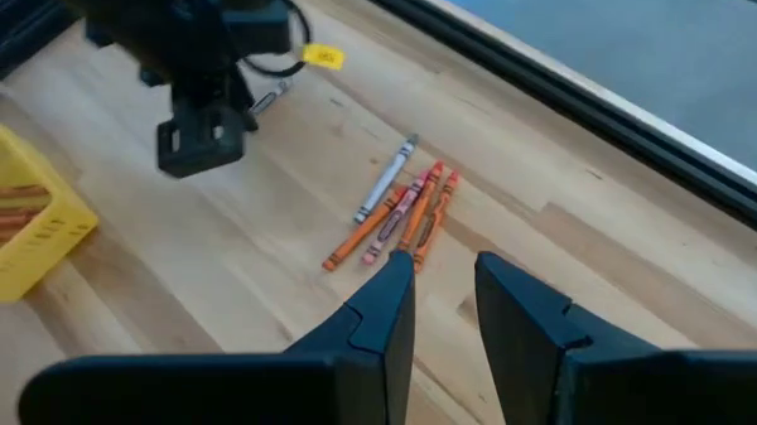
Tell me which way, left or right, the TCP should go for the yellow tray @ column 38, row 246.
Left
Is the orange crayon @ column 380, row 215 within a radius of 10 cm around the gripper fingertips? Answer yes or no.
No
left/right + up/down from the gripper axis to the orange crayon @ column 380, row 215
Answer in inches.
Left: 1.4 in; down: 2.8 in
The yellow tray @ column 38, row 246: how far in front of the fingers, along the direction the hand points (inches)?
About 7.4 in
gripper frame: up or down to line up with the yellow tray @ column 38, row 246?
Down
